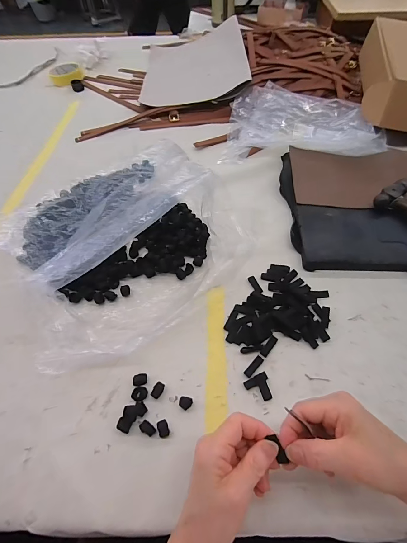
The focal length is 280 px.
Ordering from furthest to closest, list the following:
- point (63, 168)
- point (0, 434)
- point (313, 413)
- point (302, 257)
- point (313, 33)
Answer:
point (313, 33)
point (63, 168)
point (302, 257)
point (0, 434)
point (313, 413)

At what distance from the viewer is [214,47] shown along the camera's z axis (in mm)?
804

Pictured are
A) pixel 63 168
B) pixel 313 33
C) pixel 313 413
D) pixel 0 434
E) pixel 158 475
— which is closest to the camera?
pixel 313 413

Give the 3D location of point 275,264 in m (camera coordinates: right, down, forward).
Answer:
(0.110, -0.010, 0.424)

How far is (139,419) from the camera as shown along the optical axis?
31.5cm

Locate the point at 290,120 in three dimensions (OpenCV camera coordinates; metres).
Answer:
(0.193, -0.334, 0.612)

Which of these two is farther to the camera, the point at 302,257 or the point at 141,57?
the point at 141,57

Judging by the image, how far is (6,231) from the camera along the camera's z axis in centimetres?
44.8

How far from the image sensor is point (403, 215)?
1.440ft

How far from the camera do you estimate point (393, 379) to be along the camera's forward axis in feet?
1.07

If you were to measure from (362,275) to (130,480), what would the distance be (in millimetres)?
389

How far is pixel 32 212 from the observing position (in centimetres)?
47.5

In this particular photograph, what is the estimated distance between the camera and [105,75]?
819 millimetres

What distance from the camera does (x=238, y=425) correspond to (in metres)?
0.24

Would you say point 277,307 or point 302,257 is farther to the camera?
point 302,257

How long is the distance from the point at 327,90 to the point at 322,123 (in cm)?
13.0

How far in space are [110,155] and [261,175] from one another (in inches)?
12.33

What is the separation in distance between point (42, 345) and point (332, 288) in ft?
1.24

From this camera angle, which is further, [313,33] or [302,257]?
[313,33]

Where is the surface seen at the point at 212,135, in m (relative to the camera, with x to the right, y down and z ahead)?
(0.020, -0.289, 0.595)

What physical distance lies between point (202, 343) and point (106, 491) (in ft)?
0.58

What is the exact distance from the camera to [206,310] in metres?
0.39

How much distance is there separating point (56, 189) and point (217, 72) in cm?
53.2
